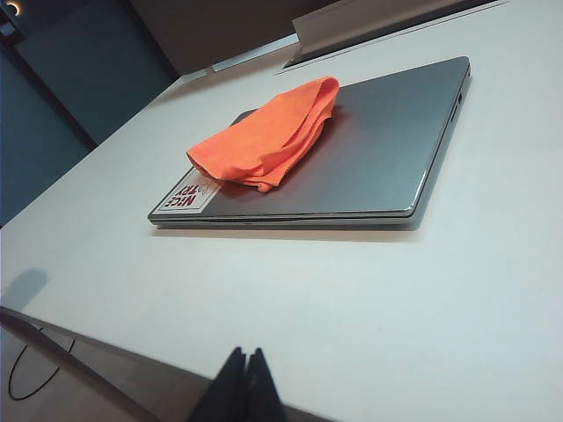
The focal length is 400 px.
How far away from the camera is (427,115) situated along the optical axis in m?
0.355

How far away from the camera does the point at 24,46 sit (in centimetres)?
177.1

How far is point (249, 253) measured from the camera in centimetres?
35.7

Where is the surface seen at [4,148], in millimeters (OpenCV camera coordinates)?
(-1243, -272, 1770)

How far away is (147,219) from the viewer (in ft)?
1.710

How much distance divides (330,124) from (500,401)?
1.021 feet

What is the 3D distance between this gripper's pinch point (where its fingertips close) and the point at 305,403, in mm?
149

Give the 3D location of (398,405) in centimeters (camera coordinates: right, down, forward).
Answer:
(5.6, 9.8, 20.1)

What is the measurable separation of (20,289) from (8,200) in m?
1.543

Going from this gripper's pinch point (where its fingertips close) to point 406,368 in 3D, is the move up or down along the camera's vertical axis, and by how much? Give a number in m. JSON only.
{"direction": "down", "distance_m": 0.047}

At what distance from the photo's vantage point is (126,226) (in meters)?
0.535

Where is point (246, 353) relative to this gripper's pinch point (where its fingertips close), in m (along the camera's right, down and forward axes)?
(-0.018, 0.060, 0.174)

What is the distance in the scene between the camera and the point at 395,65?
1.733 ft

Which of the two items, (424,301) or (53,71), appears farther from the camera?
(53,71)

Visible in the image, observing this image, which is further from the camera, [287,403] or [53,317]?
[53,317]

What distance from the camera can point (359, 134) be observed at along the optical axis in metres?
0.387

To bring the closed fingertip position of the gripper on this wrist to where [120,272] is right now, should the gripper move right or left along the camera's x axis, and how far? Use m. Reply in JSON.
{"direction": "left", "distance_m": 0.174}

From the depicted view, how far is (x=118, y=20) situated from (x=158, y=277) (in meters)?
2.154

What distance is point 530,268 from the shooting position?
0.224 metres

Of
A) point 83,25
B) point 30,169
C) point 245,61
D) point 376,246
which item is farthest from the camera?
point 83,25

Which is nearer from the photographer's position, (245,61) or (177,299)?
(177,299)

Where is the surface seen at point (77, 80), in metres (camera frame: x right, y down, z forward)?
(-1.017, -0.631, 1.960)

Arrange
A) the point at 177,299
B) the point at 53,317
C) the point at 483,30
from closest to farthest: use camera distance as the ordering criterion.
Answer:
the point at 177,299 → the point at 53,317 → the point at 483,30

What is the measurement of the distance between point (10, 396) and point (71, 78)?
1436 millimetres

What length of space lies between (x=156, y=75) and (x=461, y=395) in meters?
2.413

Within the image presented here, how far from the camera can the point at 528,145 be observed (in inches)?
11.75

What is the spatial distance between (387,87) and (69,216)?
0.559 metres
